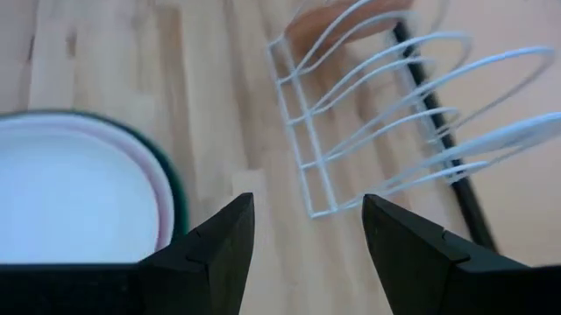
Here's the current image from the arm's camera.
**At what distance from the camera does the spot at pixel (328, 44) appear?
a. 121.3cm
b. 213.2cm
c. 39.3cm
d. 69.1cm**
c

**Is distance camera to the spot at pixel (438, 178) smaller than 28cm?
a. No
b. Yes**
a

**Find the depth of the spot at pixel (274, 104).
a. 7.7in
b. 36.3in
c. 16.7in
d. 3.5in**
c

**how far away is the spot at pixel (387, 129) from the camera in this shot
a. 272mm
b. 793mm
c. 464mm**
c

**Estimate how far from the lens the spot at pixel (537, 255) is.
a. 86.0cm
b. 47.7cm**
b

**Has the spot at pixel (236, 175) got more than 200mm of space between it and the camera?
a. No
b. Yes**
b

